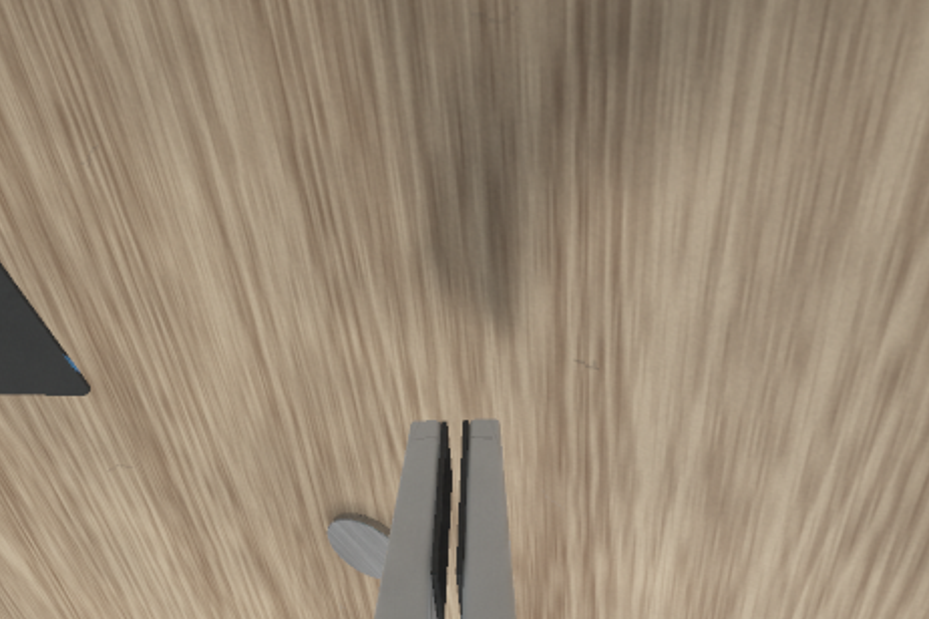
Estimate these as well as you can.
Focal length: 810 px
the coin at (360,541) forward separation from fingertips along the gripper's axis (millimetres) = 23
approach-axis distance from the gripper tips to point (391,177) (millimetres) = 24
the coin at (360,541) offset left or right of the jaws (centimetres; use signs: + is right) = -2.5
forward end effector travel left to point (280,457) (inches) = 1.3
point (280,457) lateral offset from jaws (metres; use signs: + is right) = -0.041
